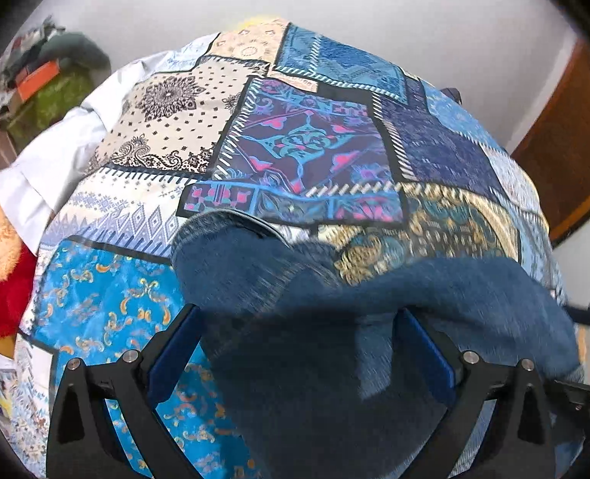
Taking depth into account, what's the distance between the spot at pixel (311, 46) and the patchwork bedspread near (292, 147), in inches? 11.1
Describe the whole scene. A patchwork-print cover in blues, creams and purples is spread over a surface, with a crumpled piece of dark denim on top. Black gripper fingers reach in from the bottom and right edges. Behind are a pale wall, some brown wood at the right, and white fabric with assorted colourful items at the left.
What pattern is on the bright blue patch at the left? It has an orange and white swirling paisley-like pattern.
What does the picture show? Black gripper fingers are at a piece of dark blue denim lying on a colourful patchwork-patterned cloth.
